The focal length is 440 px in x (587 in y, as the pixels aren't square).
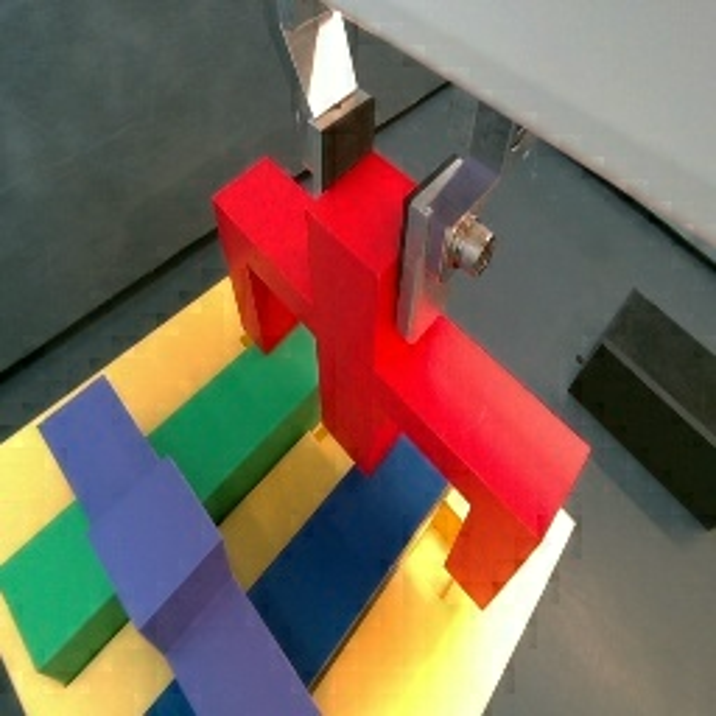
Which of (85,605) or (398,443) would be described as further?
(398,443)

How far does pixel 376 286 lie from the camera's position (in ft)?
0.404

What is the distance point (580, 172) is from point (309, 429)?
426 mm

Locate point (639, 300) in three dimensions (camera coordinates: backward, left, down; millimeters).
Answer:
(-361, -241, -38)

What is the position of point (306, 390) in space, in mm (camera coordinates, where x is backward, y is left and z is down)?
(-223, 22, 11)

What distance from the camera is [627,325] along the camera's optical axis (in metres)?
0.365

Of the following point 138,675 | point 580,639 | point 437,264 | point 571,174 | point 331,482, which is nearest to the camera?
point 437,264

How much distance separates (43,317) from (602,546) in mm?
400

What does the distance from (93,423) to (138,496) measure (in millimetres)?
59

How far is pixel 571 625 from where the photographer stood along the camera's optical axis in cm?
26.8

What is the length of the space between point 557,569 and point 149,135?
1.217 ft

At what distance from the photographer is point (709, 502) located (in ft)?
0.995

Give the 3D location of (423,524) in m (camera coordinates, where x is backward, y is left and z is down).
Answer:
(-0.215, -0.036, 0.060)

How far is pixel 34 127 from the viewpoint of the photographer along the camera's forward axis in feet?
0.939

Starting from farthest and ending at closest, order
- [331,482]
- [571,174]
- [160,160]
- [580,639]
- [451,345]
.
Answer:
1. [571,174]
2. [160,160]
3. [580,639]
4. [331,482]
5. [451,345]

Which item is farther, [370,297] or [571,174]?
[571,174]

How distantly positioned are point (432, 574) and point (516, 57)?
8.38 inches

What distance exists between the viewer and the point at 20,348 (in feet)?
0.953

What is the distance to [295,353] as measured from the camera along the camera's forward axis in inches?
9.12

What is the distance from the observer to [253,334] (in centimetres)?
22.6

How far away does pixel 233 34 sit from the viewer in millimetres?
363

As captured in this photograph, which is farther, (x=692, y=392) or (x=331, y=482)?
(x=692, y=392)

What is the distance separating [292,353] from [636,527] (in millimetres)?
260
